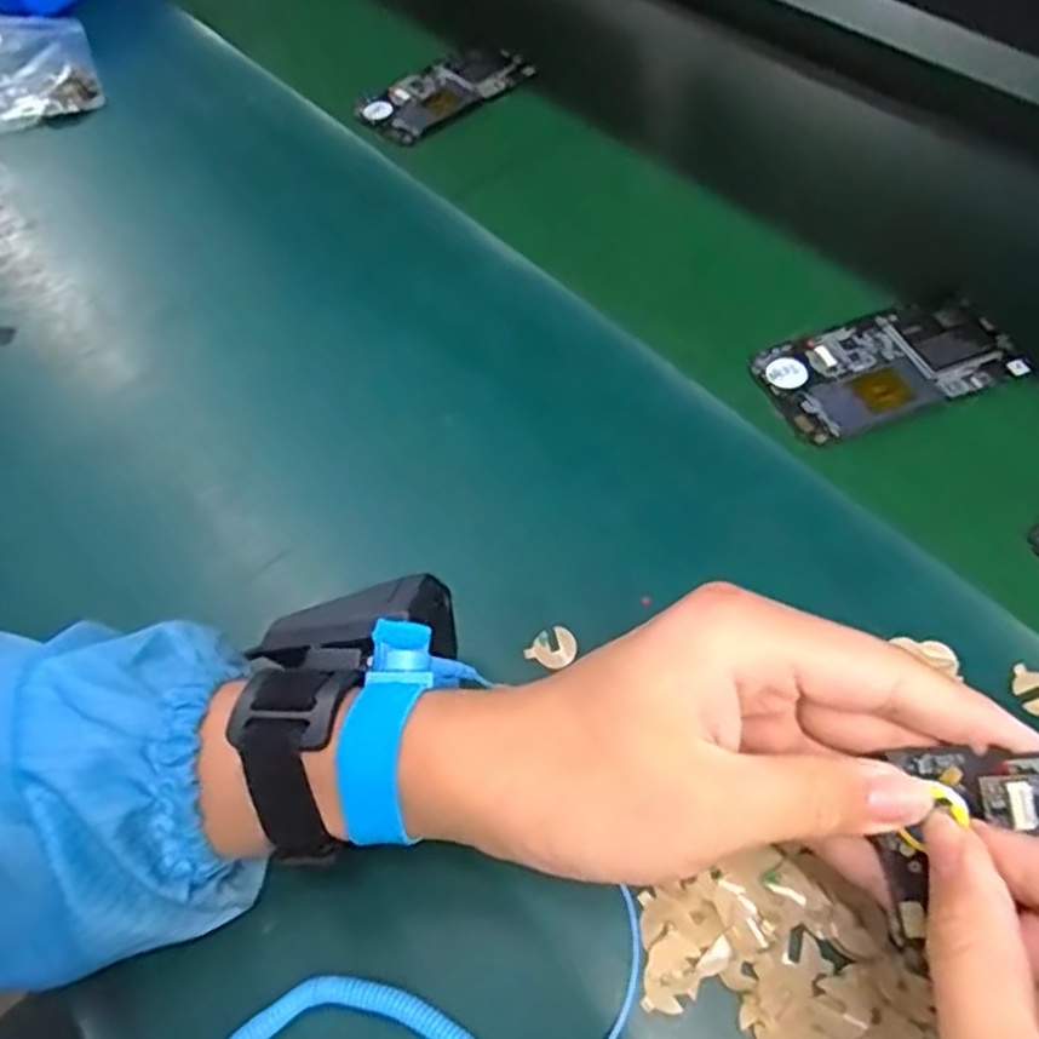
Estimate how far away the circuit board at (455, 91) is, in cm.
59.8
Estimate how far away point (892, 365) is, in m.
0.420
